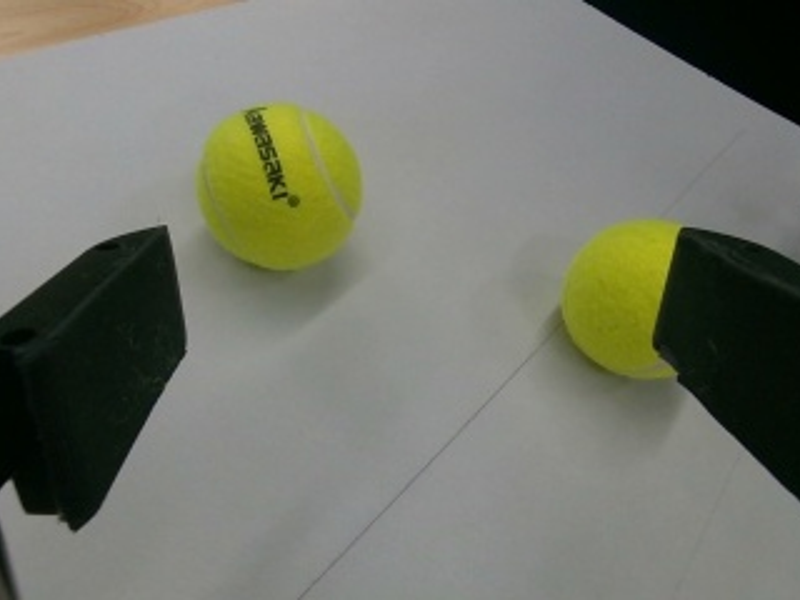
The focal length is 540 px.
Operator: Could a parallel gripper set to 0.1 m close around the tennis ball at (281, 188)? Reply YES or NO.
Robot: YES
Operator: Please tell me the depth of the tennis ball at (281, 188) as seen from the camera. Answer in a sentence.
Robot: Its depth is about 0.191 m.
